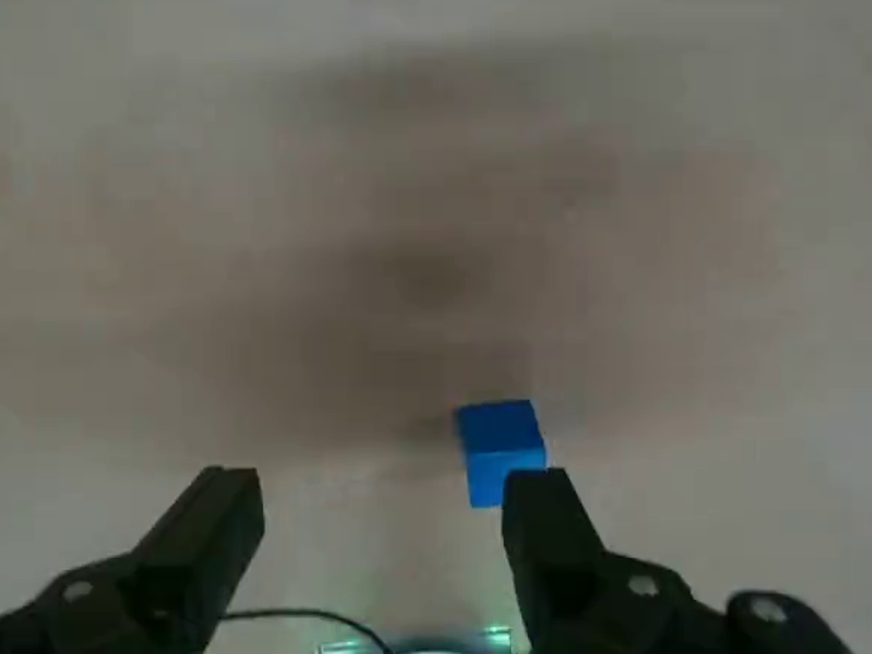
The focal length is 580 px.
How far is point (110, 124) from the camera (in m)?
0.30
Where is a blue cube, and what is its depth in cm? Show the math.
Pixel: (502, 451)
Edge pixels: (465, 459), (544, 445)
Span in the image = sqrt((544 - 465)^2 + (459 - 445)^2) = 80 px
Actual span ≈ 5.0 cm
Depth = focal length * actual span / span in the image = 580 * 5.0 / 80 = 36.2 cm
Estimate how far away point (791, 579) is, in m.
0.51
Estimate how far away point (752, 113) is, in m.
0.31
